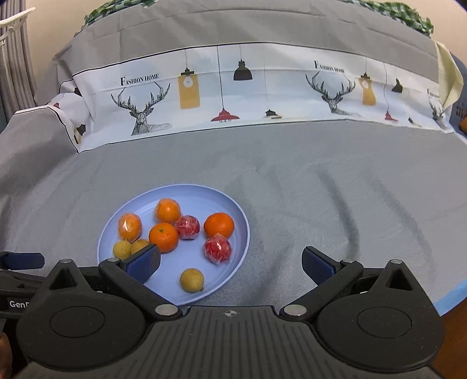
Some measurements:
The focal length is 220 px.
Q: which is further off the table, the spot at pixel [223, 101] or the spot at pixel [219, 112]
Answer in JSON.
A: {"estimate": "spot at pixel [223, 101]"}
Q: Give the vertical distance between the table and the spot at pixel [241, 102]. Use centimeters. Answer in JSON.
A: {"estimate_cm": 3.3}
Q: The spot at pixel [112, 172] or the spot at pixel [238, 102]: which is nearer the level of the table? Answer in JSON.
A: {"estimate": "spot at pixel [112, 172]"}
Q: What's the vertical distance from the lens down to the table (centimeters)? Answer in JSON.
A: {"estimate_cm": 22.3}
